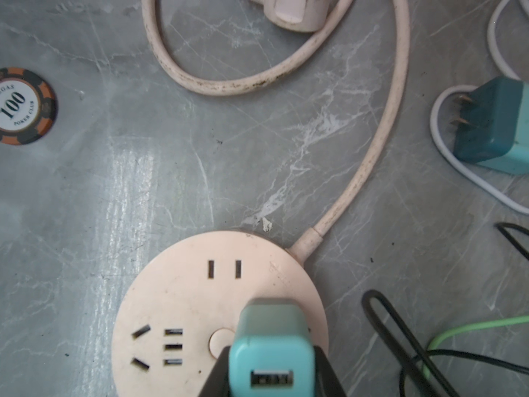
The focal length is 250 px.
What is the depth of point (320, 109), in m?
0.154
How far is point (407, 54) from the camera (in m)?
0.158
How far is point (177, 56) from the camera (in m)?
0.147
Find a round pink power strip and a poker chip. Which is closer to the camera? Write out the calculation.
Round pink power strip: pixel (188, 295), depth ≈ 11.5 cm
Poker chip: pixel (15, 98), depth ≈ 13.7 cm
Compare the depths: 11.5 < 13.7
Closer to the camera: round pink power strip
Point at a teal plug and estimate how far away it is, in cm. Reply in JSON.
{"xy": [513, 117], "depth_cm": 13.7}
